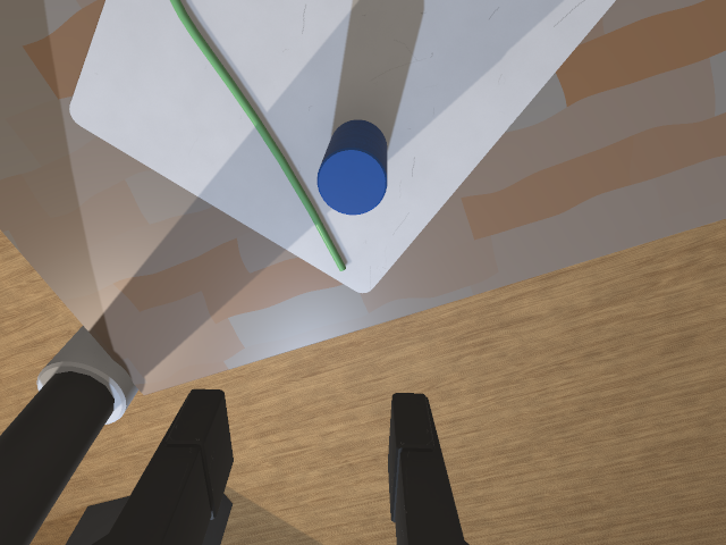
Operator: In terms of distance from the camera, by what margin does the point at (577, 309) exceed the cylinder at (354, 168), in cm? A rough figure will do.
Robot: 108 cm
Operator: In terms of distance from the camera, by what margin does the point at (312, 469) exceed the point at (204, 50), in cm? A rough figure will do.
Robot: 147 cm
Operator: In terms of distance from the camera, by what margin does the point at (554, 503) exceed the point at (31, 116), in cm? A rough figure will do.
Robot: 147 cm
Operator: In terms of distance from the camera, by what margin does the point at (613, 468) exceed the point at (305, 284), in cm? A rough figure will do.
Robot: 129 cm
